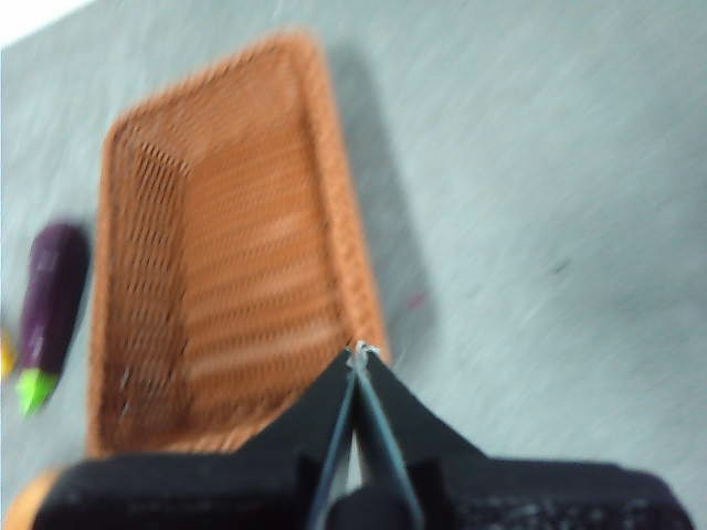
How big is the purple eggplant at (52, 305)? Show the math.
Physical span ≈ 15.4 cm
Opposite edges: (39, 405), (64, 224)
Span in the image = √((64 − 39)² + (405 − 224)²) = 183 px
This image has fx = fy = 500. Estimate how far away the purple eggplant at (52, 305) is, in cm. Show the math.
Distance = focal length × physical span / span in the image = 500 × 15.4 / 183 = 42.1 cm
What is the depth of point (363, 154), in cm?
38.7
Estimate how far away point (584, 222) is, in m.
0.305
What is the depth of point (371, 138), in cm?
39.0
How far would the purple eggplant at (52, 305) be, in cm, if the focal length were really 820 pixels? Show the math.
Distance = focal length × physical span / span in the image = 820 × 15.4 / 183 = 69.0 cm
